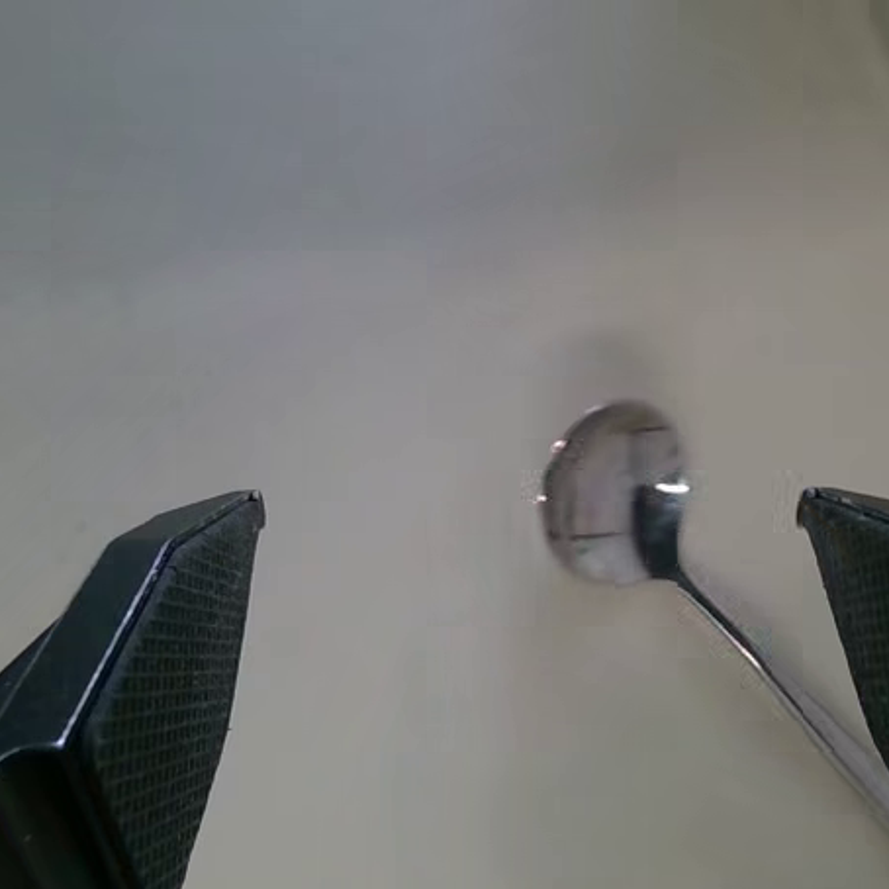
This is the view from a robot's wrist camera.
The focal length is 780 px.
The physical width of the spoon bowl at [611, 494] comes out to 1.6 in.
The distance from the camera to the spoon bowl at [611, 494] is 7.9 in.
